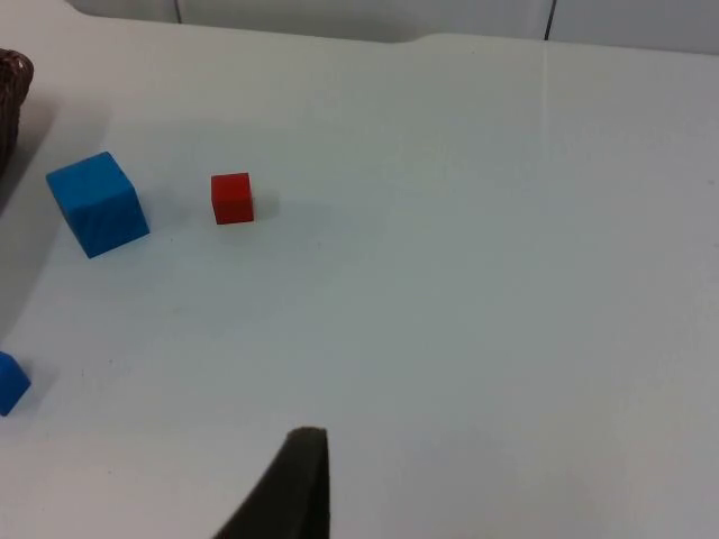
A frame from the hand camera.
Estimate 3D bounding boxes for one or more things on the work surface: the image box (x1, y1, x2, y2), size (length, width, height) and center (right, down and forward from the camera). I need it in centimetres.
blue cube: [47, 152, 149, 258], [5.2, 4.7, 5.2], [-19.7, -4.6, 52.3] cm
red cube: [211, 173, 254, 225], [3.0, 2.5, 2.9], [-10.0, -5.5, 54.8] cm

